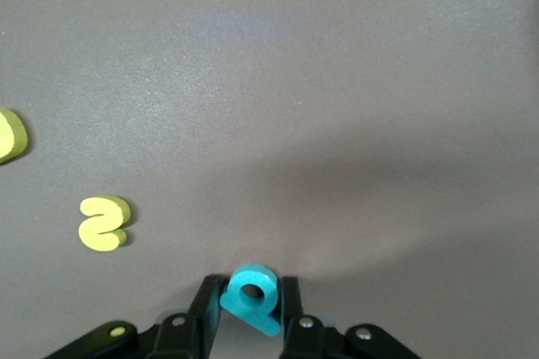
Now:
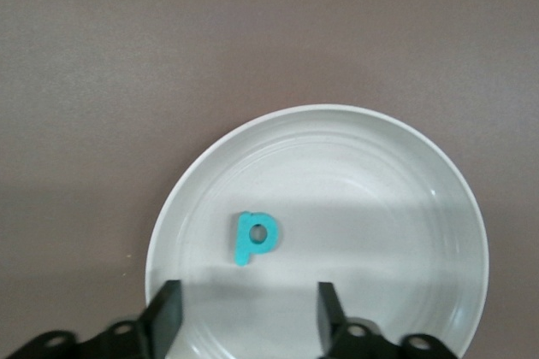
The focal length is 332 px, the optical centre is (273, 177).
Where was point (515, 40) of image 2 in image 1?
out of view
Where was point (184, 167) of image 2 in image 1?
out of view
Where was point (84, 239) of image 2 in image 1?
[477, 43]
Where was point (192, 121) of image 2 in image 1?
out of view
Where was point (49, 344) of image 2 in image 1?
on the gripper
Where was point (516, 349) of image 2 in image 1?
out of view
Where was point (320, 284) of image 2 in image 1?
on the gripper
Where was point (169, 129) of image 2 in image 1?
out of view
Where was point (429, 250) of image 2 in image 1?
out of view
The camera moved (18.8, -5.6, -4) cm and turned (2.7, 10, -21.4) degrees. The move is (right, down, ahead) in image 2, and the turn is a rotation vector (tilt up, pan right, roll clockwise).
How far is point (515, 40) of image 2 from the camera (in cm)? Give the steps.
In image 1: out of view, so can't triangulate
Depth by eye ≈ 21.1 cm
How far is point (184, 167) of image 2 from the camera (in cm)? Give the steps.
In image 1: out of view, so can't triangulate
Depth by eye ≈ 19.8 cm
